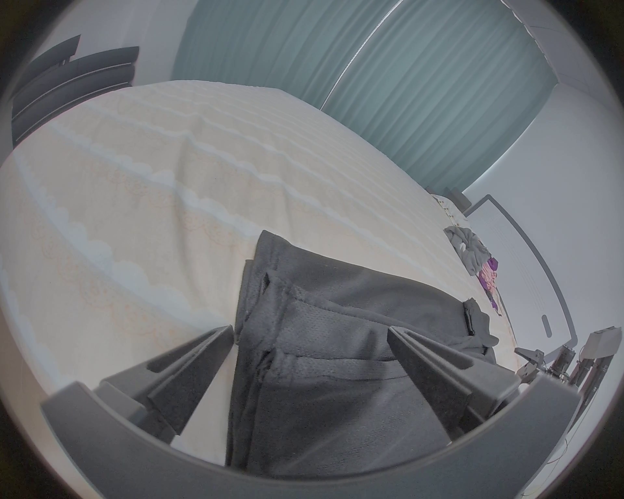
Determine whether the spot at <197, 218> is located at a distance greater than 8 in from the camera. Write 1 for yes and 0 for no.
0
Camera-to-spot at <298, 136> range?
Roughly 12.4 in.
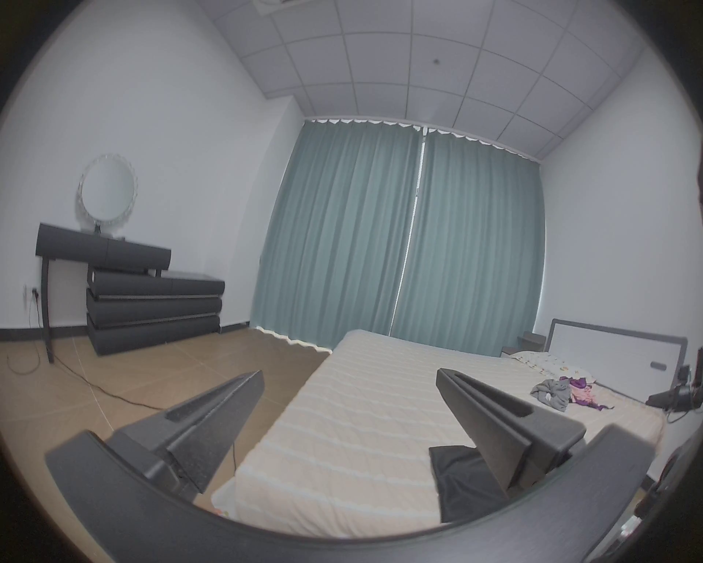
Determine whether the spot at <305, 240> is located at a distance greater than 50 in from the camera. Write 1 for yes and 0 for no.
1
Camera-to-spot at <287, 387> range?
Roughly 46.9 in.
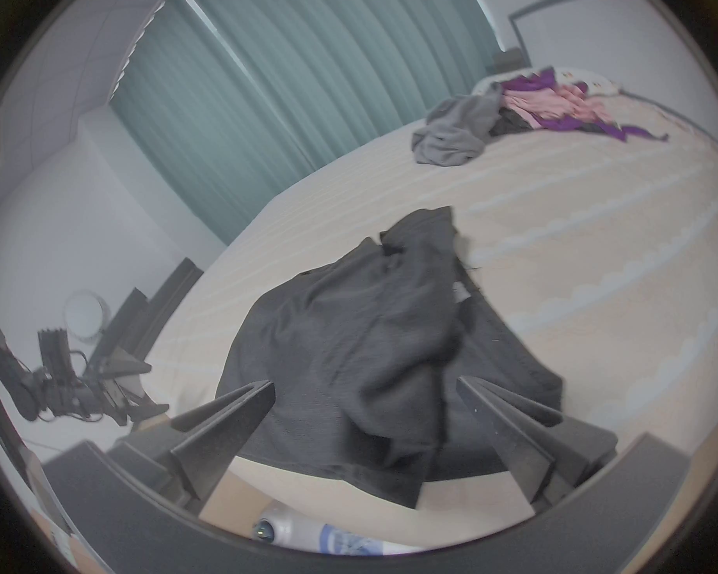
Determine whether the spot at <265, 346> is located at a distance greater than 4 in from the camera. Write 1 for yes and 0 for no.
1
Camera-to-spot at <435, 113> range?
Roughly 11.3 in.
